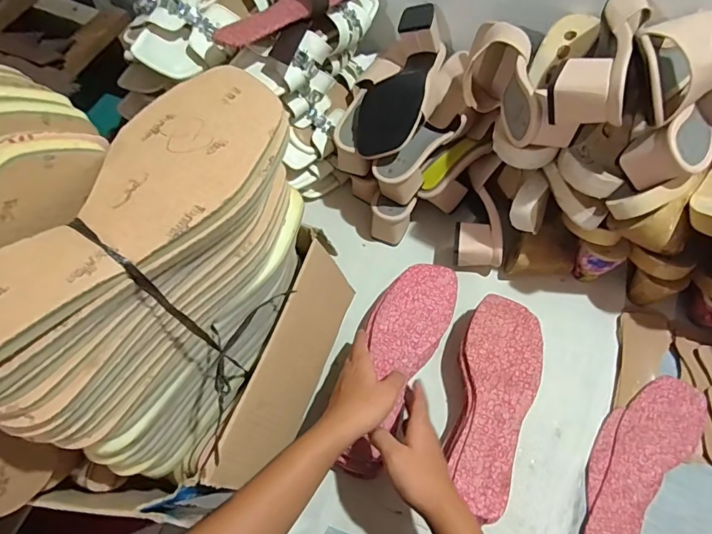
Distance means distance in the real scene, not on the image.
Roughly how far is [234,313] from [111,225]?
132 millimetres

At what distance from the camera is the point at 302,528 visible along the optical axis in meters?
0.483

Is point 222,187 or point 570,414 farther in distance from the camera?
point 570,414

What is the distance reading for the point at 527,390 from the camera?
498mm

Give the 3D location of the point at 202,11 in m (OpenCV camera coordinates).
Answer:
(-0.180, -0.303, 0.559)

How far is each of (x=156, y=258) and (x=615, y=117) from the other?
378 millimetres

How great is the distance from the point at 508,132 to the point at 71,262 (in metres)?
0.427

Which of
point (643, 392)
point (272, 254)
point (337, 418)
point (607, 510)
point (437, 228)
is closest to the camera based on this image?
point (272, 254)

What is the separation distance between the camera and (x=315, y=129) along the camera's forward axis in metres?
0.626

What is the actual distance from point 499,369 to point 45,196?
1.459ft

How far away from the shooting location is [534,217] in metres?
0.515

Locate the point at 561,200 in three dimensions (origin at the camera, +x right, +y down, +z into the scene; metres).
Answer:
(0.238, -0.076, 0.502)

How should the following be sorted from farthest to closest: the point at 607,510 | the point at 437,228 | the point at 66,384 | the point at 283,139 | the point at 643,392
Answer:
the point at 437,228
the point at 643,392
the point at 607,510
the point at 283,139
the point at 66,384

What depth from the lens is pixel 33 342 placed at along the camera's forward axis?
0.732 feet

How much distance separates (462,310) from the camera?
60.9cm

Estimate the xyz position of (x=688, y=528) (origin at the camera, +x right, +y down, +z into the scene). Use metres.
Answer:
(0.377, 0.297, 0.479)

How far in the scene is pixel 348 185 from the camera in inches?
27.91

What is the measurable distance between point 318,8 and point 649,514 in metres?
0.714

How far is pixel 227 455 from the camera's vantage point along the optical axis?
378 millimetres

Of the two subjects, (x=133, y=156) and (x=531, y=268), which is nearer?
(x=133, y=156)

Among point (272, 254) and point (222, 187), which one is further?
point (272, 254)

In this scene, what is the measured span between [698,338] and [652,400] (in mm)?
127

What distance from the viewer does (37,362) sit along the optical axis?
23.1cm
